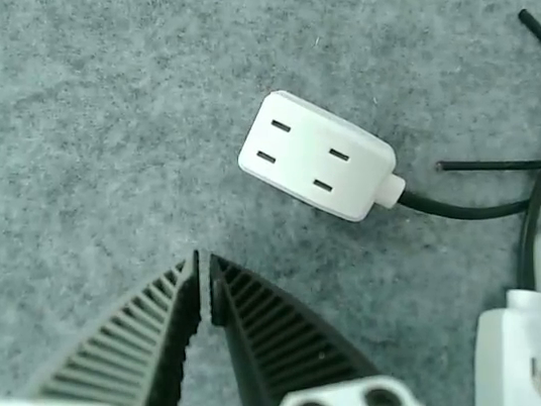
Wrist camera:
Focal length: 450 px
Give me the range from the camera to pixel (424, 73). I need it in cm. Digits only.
20

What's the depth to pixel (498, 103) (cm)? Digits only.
19

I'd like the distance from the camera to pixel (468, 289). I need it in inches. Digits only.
7

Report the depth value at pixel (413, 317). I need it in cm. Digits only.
16

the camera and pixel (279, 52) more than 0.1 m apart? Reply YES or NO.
YES

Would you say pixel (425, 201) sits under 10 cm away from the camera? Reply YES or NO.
NO

